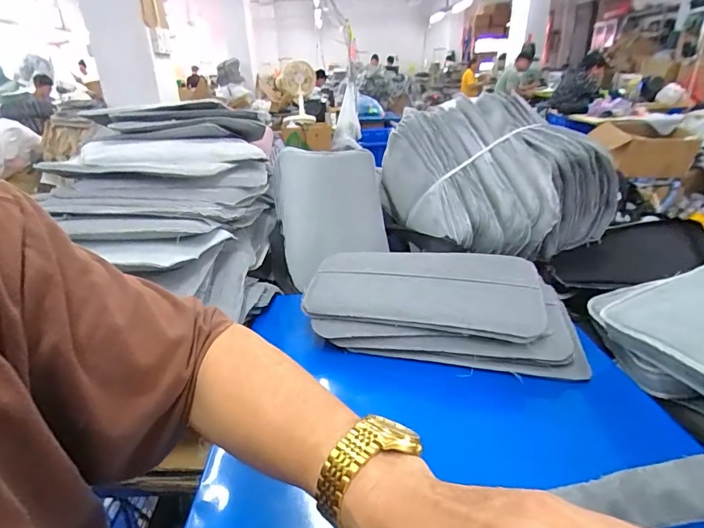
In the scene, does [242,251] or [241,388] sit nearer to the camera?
[241,388]

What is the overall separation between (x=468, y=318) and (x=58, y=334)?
0.49 metres

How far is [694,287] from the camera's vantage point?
1.928 feet

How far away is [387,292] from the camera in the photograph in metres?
0.66

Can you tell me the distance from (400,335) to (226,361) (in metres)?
0.36

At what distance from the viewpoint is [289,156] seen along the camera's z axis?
1.07 m

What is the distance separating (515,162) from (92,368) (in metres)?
0.79

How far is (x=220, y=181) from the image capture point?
810 millimetres

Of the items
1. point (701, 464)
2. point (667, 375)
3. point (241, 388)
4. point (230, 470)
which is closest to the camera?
point (241, 388)

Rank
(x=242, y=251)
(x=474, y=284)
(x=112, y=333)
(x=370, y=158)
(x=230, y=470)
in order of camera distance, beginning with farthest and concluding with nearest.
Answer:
1. (x=370, y=158)
2. (x=242, y=251)
3. (x=474, y=284)
4. (x=230, y=470)
5. (x=112, y=333)

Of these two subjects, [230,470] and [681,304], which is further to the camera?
[681,304]

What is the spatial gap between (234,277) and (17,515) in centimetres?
48.1

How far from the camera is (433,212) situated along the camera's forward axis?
34.58 inches

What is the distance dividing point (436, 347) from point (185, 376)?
403 millimetres

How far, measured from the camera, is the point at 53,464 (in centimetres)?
24.1

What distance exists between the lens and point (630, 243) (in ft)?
2.92

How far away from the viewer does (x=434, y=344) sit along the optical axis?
24.49 inches

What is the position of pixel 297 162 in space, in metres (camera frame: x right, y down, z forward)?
(-0.141, -0.261, 1.079)

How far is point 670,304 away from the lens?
22.55 inches

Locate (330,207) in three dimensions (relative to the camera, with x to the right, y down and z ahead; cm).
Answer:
(-5.7, -15.0, 111.1)

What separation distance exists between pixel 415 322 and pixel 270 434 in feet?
1.22

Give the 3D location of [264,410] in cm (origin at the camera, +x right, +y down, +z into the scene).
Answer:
(-5.9, 9.9, 28.1)
